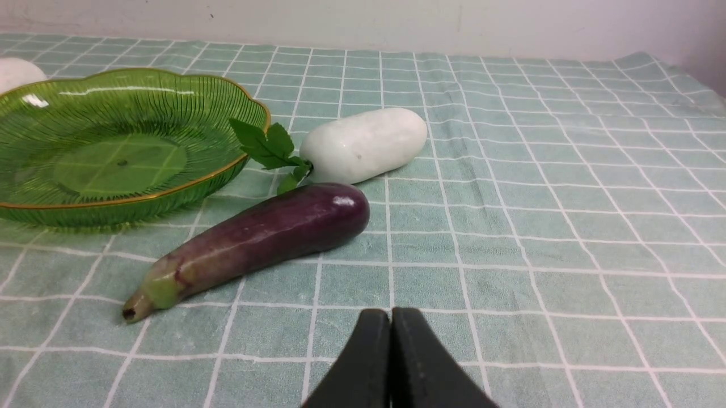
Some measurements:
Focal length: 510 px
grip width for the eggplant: 1.5 in
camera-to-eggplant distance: 12.6 in
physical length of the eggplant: 6.0 in
